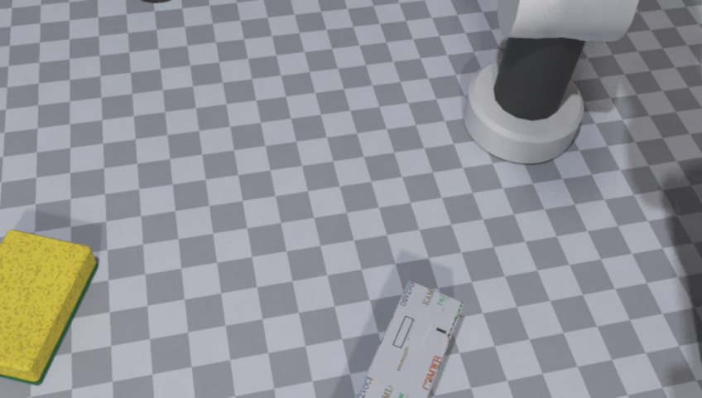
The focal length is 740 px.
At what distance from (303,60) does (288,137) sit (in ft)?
0.313

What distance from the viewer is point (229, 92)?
0.667 m

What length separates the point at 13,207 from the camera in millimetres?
585

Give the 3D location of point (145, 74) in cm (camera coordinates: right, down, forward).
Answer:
(-18.7, -11.4, 67.5)

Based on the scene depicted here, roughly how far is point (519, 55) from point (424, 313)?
0.216m

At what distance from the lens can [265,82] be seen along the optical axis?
2.220ft

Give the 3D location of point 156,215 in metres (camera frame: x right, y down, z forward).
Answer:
(-0.154, 0.013, 0.587)

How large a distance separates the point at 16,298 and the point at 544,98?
16.61 inches

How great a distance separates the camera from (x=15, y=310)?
0.503 metres

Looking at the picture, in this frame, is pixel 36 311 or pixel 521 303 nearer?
pixel 36 311

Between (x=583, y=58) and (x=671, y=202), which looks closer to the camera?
(x=671, y=202)

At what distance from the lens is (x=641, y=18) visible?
75.4 cm

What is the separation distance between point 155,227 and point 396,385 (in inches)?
9.12

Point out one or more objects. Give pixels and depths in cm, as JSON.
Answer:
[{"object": "sponge", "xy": [38, 300], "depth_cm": 50.8}]

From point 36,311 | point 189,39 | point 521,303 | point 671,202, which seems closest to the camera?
point 36,311

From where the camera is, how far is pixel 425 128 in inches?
25.74

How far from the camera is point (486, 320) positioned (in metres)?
0.547

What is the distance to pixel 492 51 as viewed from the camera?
71.5cm
